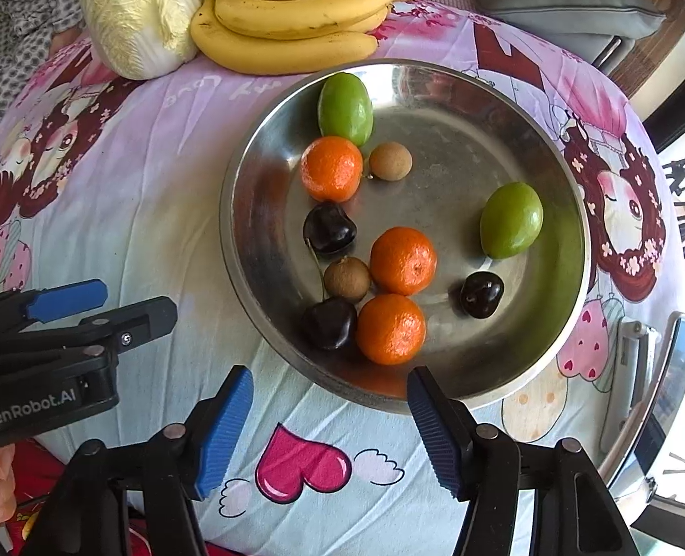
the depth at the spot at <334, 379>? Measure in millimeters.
Close to 141 millimeters.
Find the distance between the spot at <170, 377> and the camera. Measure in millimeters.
Looks like 165 millimeters.
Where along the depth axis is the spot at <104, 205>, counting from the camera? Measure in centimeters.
I'd estimate 19.4 centimeters.
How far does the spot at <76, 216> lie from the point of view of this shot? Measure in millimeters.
It's roughly 193 millimeters from the lens.
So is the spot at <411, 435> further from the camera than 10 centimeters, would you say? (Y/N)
Y
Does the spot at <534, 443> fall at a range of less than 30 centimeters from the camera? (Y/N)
Y
